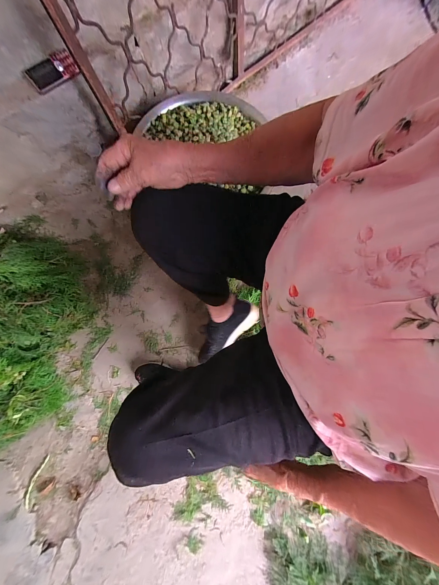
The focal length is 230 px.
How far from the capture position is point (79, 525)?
64.0 cm

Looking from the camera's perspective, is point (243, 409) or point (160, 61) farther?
point (160, 61)

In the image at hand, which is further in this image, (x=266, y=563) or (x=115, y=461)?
(x=266, y=563)

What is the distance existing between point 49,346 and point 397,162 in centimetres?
90.8

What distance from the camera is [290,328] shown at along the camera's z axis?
27.3 cm

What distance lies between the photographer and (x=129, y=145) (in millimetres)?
285

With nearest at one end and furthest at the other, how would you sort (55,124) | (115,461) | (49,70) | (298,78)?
1. (115,461)
2. (49,70)
3. (55,124)
4. (298,78)

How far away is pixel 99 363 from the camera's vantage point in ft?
2.36

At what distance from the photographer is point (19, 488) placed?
0.66 metres

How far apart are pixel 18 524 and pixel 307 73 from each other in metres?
1.81

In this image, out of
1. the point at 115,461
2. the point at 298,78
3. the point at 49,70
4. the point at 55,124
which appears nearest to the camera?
the point at 115,461

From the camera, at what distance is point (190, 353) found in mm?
726

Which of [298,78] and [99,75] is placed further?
[298,78]

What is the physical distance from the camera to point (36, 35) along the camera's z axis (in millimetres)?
535

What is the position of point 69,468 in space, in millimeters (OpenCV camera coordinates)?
(-453, 533, 683)

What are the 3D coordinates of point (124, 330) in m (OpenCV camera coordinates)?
(-0.311, 0.125, 0.739)

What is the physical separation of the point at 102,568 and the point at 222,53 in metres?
1.65

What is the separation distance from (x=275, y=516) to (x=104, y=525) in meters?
0.48

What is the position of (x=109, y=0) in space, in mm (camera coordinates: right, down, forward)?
(-281, -747, 576)

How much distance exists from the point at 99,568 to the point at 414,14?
89.13 inches

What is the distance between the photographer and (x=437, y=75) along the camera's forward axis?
0.533ft

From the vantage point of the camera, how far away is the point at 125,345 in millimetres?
731

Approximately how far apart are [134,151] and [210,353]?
1.662 feet
